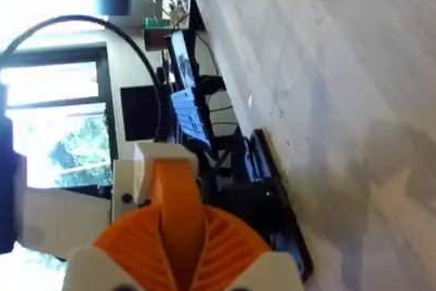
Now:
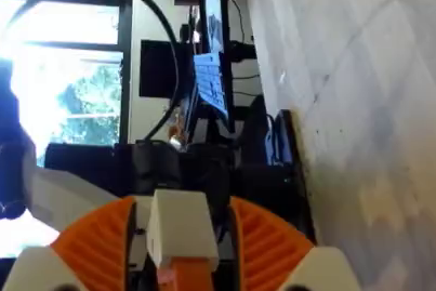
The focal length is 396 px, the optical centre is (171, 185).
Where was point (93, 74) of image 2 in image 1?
[80, 127]
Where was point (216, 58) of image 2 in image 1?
[190, 93]
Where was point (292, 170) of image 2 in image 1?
[272, 183]
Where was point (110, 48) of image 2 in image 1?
[93, 100]
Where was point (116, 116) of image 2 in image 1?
[108, 164]
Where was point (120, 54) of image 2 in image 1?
[103, 105]
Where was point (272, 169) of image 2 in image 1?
[254, 185]
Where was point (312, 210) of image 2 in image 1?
[296, 218]
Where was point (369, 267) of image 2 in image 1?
[355, 261]
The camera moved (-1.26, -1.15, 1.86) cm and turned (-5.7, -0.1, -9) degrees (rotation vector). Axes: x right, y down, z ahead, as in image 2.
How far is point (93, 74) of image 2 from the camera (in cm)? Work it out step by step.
In image 1: (80, 127)
Lens distortion: small
With the camera's turn undone = (80, 127) rotated by (5.7, 0.1, 9) degrees = (92, 72)
Disparity in y = 72 - 74 = -2 px, too small to triangulate
Estimated depth ≈ 227.7 cm
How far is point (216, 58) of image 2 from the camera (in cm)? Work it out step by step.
In image 1: (190, 93)
Lens distortion: small
With the camera's turn undone = (190, 93) rotated by (5.7, 0.1, 9) degrees = (209, 55)
Disparity in x = 209 - 216 = -7 px, too small to triangulate
Estimated depth ≈ 74.9 cm
